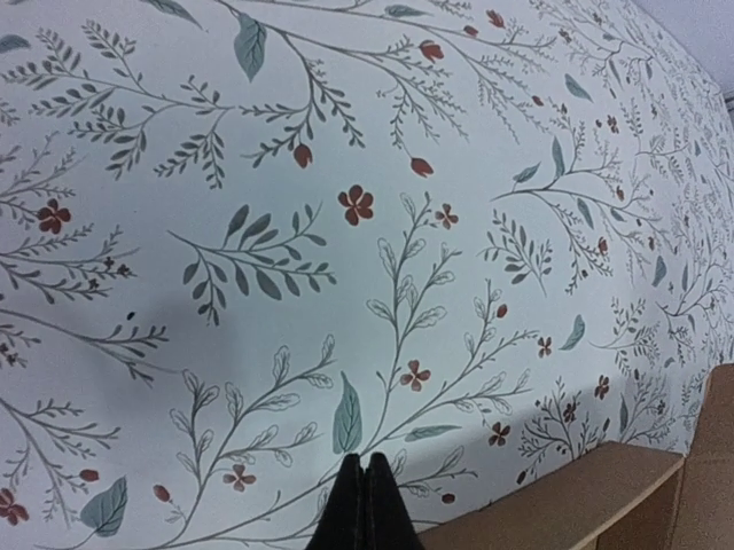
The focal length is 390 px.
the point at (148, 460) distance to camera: 0.124 metres
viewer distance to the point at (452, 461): 0.171 metres
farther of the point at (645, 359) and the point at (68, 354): The point at (645, 359)
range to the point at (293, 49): 0.163 metres
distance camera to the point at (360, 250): 0.165 metres
